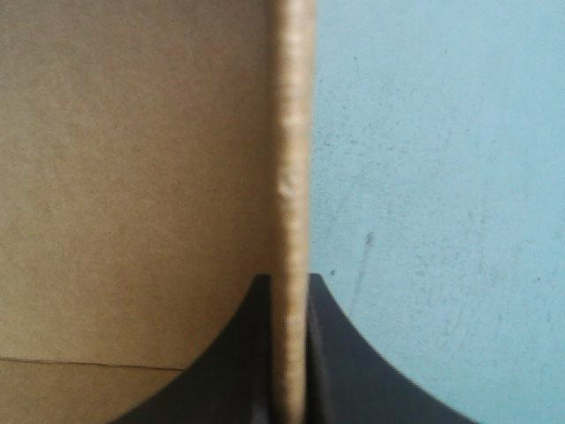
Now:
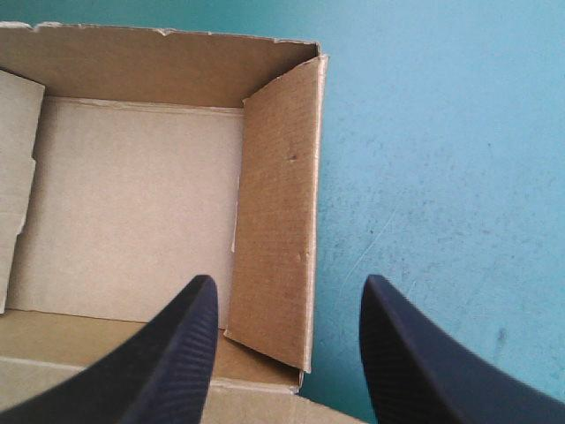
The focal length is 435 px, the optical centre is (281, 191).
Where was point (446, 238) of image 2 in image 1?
[316, 149]
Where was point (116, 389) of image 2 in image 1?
on the gripper
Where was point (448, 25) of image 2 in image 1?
out of view
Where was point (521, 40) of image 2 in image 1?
out of view
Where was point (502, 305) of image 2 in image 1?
[369, 210]
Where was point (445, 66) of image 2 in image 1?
out of view
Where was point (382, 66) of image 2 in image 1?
out of view
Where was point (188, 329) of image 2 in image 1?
on the gripper
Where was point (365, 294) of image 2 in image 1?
on the gripper
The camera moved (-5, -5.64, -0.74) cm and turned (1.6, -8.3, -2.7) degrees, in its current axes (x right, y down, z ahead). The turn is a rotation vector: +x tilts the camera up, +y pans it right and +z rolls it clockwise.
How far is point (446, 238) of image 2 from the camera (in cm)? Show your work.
Match in image 1: (316, 149)
Lens distortion: small
With the camera's turn undone = (316, 149) rotated by (-1.6, 8.3, 2.7) degrees = (382, 164)
Parallax in y = 164 - 238 = -74 px
Pixels from centre = 164 - 191 = -27 px
Depth = (focal length * move down - pixels from centre * move ahead) / parallax = (435 * (-5.64) - (-27) * (-0.74)) / (-74) = (-2453.4 - 19.98) / (-74) = -2473.38 / (-74) = 33.4 cm
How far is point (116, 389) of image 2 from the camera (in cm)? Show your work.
Match in image 1: it moves with the camera, so can't triangulate
Estimated depth: about 6.8 cm
